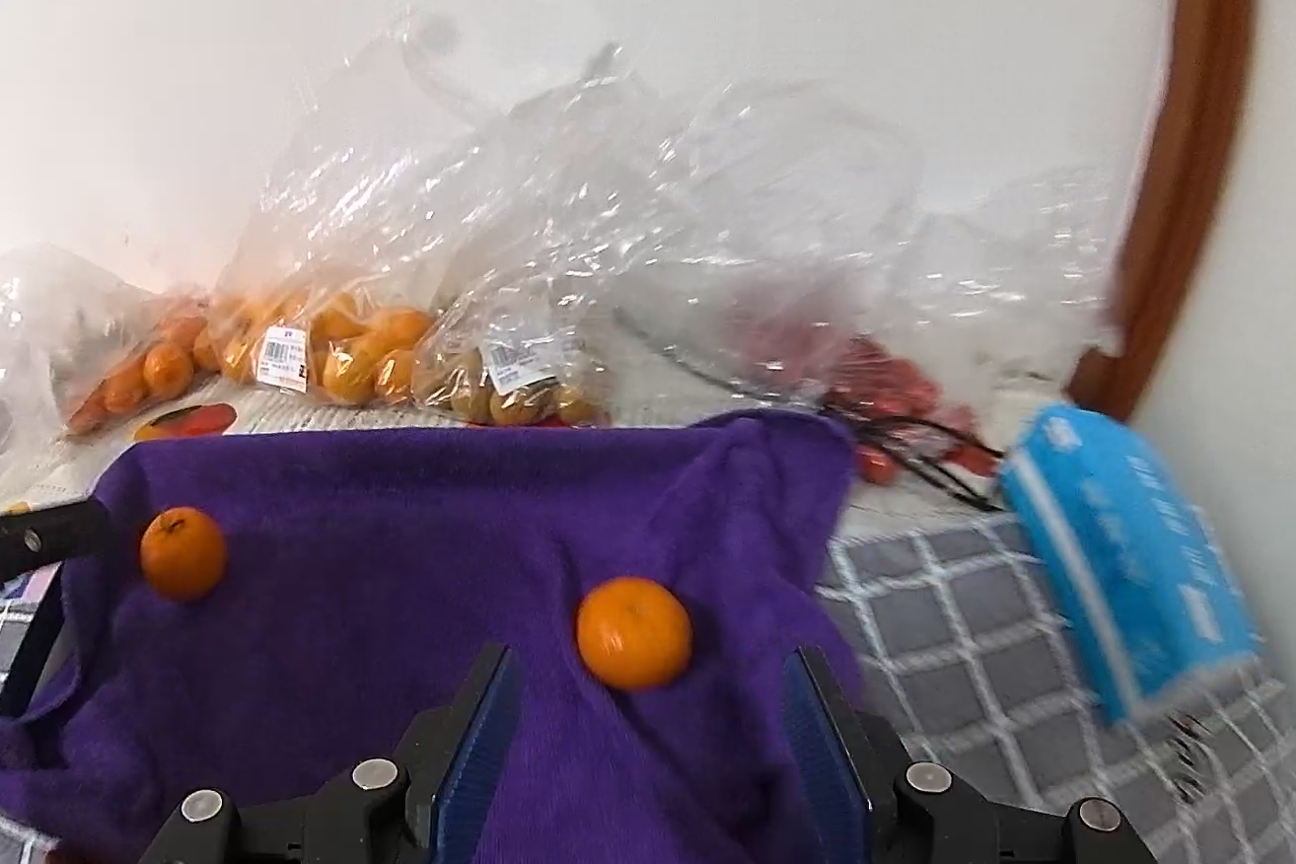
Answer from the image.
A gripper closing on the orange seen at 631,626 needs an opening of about 4 cm.
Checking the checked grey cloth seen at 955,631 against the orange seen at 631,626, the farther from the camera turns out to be the checked grey cloth.
